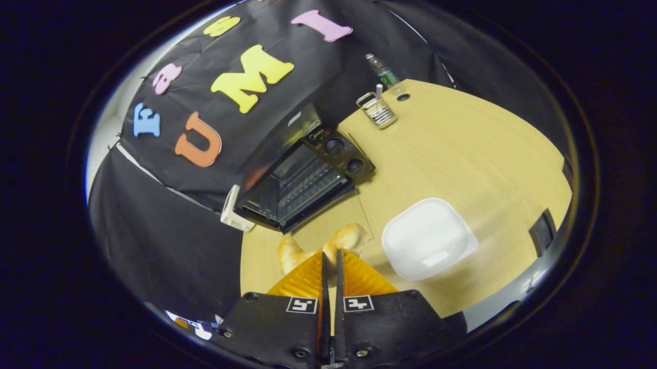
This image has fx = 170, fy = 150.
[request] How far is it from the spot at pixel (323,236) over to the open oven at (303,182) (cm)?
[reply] The distance of the spot at pixel (323,236) from the open oven at (303,182) is about 19.6 centimeters.
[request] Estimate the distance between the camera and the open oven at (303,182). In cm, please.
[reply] The open oven at (303,182) appears at a camera distance of 49.9 centimeters.
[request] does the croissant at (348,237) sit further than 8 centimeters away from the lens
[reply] Yes.
